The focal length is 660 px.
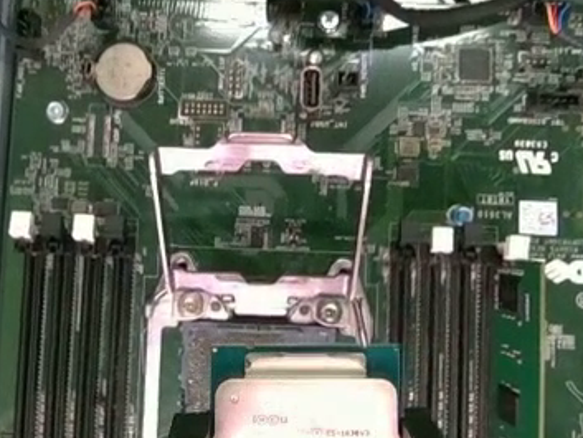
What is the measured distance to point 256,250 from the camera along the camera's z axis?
0.23 metres

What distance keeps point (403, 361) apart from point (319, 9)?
0.409 feet

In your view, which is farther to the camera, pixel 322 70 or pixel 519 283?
pixel 322 70

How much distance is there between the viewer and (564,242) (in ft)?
0.75

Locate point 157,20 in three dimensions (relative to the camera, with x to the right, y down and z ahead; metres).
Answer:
(-0.048, -0.071, 0.228)

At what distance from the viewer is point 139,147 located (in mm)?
226

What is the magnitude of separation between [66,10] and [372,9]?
0.11 m

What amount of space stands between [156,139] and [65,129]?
0.106ft

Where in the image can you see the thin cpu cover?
(258, 159)

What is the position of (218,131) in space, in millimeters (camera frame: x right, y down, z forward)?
(-26, -31, 227)

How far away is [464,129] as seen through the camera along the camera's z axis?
229 millimetres

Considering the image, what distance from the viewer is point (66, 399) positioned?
22.4 cm

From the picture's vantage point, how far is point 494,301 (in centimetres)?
22.0

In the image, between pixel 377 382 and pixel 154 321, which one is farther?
pixel 154 321

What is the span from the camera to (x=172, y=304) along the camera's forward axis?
219 millimetres

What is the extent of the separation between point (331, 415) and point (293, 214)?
0.09 m

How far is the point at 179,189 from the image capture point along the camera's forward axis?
0.23 metres

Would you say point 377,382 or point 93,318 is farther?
point 93,318
